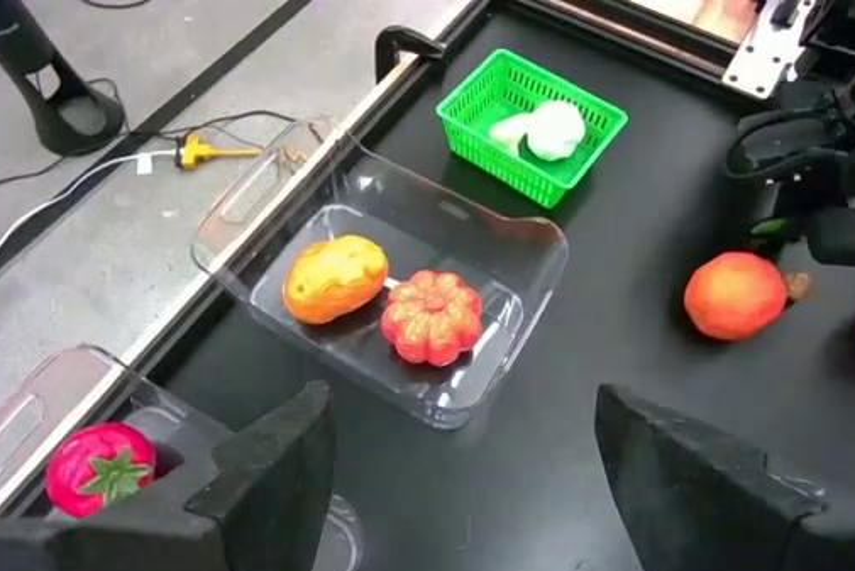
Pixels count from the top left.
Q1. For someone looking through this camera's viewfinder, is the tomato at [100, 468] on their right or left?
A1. Left

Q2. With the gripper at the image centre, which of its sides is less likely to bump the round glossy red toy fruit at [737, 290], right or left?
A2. Left

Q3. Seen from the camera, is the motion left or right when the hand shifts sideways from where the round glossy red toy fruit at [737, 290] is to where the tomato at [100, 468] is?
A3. Left

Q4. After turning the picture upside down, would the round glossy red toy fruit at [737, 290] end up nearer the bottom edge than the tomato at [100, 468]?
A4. Yes

